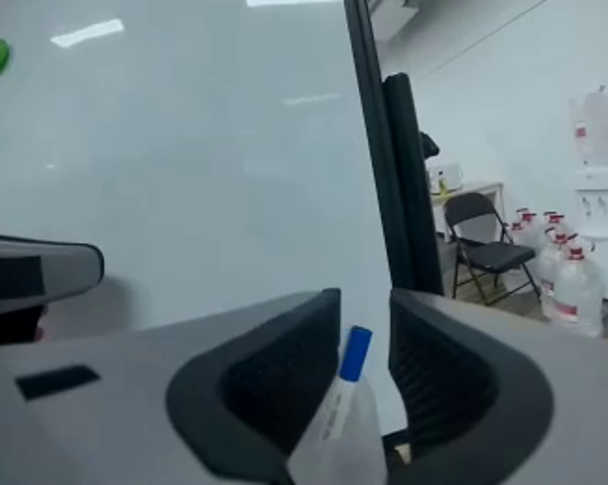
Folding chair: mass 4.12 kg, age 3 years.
Q: Report the depth value at point (x=428, y=261). A rough figure will do. Tell me briefly.
A: Roughly 21 centimeters from the viewpoint.
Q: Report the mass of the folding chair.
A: 4.12 kg
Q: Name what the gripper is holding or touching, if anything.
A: a marker
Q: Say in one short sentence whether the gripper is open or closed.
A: The gripper is partly open.
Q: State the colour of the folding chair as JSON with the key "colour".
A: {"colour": "black"}
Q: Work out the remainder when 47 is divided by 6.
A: 5
Q: So how far away from us is point (x=248, y=90) in this picture? A rough figure will do. Tell me briefly.
A: Close to 19 centimeters.
